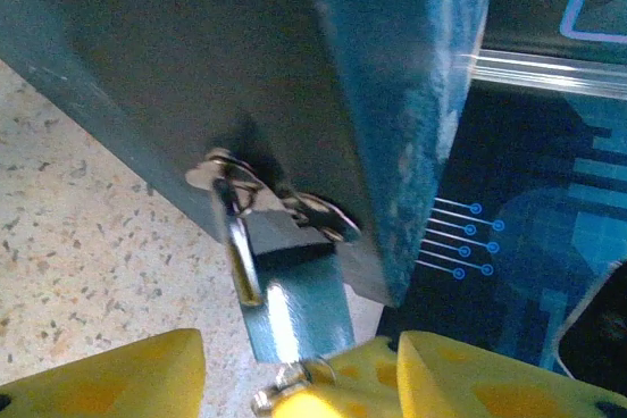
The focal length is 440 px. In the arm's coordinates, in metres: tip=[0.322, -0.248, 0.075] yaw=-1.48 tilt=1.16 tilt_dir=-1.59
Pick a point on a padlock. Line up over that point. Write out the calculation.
Padlock: at (292, 304)
Where the gripper would land: (266, 339)
Error right in the image: about 0.007 m
Error up in the image: about 0.004 m
Image right, in the arm's axes = (cos(yaw), sin(yaw)) = (cos(-1.48), sin(-1.48)) = (0.091, -0.996)
Image up, in the arm's axes = (-sin(yaw), cos(yaw)) = (0.996, 0.091)
Move = error right * image right + error up * image up = 0.007 * (0.091, -0.996) + 0.004 * (0.996, 0.091) = (0.005, -0.007) m
New position = tip + move = (0.322, -0.248) + (0.005, -0.007) = (0.327, -0.255) m
Length of the move = sqrt(0.005^2 + (-0.007)^2) = 0.009 m
Lined up before moving (within 0.02 m)? 0.009 < 0.02, so yes
